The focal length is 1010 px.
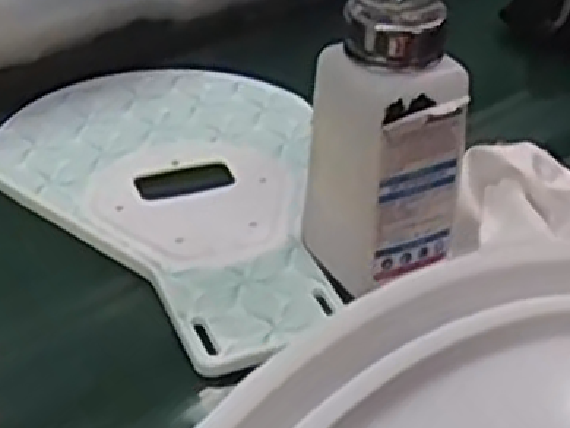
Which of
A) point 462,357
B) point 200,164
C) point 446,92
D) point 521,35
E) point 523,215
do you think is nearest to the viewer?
point 462,357

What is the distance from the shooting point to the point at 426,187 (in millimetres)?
427

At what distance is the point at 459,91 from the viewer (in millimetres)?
407

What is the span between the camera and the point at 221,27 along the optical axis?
0.714 metres

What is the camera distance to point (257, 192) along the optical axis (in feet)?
1.690

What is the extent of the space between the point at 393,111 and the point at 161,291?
0.435 feet

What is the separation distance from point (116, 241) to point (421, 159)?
15.2cm

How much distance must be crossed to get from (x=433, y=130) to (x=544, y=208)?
0.311 ft

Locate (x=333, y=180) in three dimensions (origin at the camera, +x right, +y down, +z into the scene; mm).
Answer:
(21, -14, 434)

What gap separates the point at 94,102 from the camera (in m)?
0.586

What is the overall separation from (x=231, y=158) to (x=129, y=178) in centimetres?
5.5

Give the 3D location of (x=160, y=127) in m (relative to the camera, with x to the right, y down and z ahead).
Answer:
(-0.068, -0.047, 0.566)

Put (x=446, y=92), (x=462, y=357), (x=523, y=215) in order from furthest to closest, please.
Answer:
(x=523, y=215), (x=446, y=92), (x=462, y=357)

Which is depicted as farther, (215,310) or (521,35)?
(521,35)

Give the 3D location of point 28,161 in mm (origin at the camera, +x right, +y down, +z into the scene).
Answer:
(-132, -27, 533)

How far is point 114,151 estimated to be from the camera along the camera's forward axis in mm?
547

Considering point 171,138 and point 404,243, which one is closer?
point 404,243

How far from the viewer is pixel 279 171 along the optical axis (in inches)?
20.86

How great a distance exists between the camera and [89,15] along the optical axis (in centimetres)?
64.7

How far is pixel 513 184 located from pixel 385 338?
39.2cm

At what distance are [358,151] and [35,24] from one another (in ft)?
0.949

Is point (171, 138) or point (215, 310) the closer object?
point (215, 310)

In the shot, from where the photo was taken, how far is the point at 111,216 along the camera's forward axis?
1.613ft
